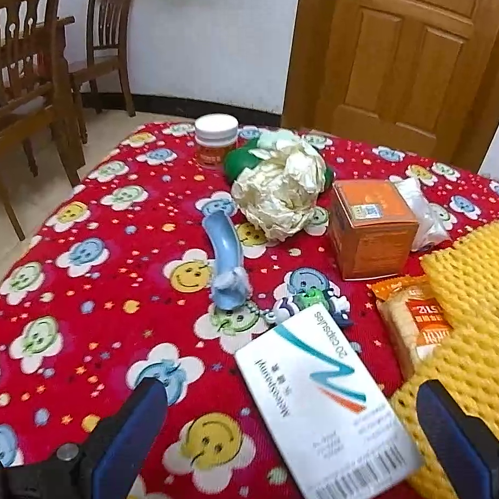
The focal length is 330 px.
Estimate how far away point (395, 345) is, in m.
0.180
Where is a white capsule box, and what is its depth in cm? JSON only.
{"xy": [325, 413], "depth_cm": 12.9}
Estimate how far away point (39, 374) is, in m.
0.141
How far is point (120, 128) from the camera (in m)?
1.538
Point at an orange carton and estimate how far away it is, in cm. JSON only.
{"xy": [374, 227], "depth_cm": 18.3}
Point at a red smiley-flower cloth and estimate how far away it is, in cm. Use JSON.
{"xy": [44, 267], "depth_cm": 18.8}
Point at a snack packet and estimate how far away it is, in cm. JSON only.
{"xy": [417, 321], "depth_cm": 17.4}
